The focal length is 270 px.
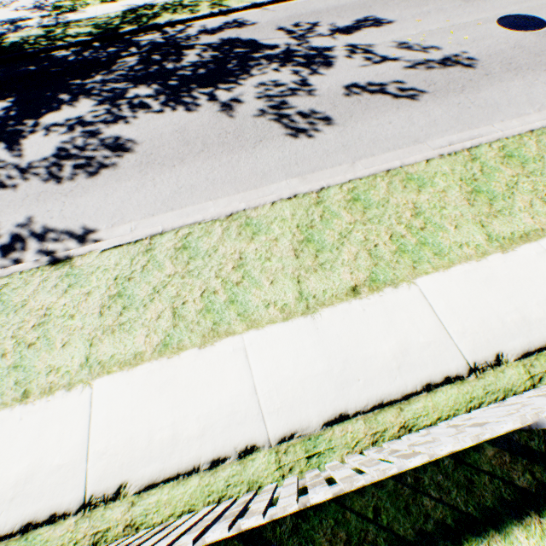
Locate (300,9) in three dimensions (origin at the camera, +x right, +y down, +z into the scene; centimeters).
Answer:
(89, -844, 876)

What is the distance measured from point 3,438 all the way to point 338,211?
4.83 meters

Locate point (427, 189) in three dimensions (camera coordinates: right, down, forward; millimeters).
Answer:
(2375, -1276, 4188)

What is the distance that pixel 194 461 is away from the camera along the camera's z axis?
8.64 ft

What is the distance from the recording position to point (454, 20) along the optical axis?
742 centimetres

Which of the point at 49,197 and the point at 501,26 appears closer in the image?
the point at 49,197

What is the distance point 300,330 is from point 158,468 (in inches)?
77.3

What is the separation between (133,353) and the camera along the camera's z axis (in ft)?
10.6

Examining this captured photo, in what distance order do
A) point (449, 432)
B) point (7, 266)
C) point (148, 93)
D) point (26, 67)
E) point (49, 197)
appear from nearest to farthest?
1. point (449, 432)
2. point (7, 266)
3. point (49, 197)
4. point (148, 93)
5. point (26, 67)

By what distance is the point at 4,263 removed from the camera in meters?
4.28

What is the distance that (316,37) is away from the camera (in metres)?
7.57

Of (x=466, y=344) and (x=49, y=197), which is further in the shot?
(x=49, y=197)

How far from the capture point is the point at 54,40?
8.81 m

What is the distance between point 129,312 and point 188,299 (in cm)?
78

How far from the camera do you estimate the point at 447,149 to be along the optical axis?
462 cm

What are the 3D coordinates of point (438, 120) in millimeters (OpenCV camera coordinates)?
(3179, -2918, 5230)

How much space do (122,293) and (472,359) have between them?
4.26m

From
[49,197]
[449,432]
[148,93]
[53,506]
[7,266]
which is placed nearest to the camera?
[449,432]

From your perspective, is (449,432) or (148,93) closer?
(449,432)

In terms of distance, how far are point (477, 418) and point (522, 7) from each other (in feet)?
37.0

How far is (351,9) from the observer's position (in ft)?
27.5

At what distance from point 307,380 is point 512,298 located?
2.61m

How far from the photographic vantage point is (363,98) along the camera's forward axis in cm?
581
